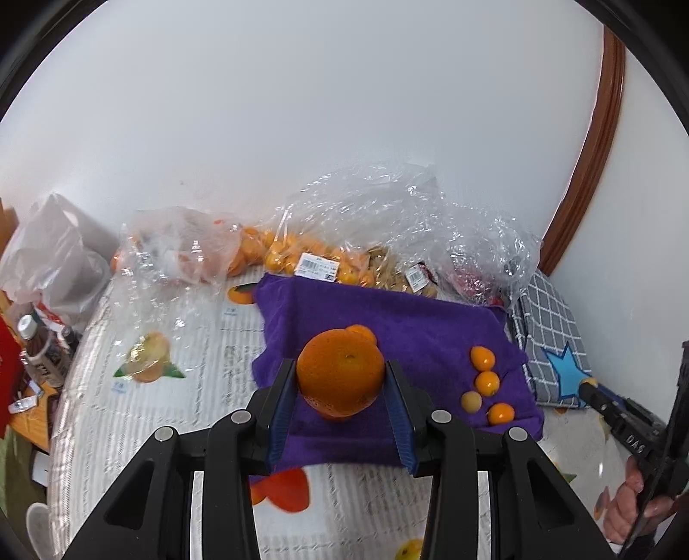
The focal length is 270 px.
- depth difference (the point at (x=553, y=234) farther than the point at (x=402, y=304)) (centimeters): 17.9
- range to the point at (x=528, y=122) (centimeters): 36.0
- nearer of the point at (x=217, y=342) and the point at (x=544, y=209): point at (x=217, y=342)
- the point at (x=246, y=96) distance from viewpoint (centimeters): 29.0
